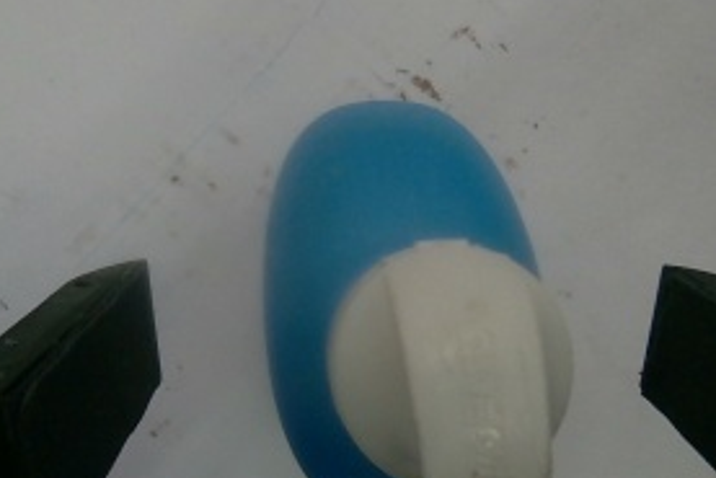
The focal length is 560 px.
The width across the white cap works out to 1.2 in.
